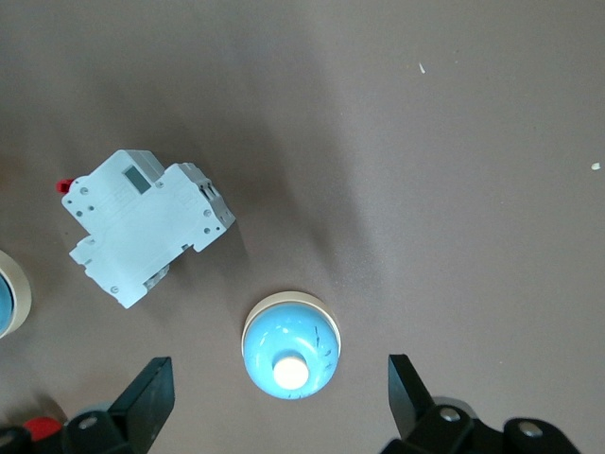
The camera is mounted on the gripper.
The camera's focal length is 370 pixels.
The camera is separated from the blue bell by 0.208 metres.
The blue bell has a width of 0.060 metres.
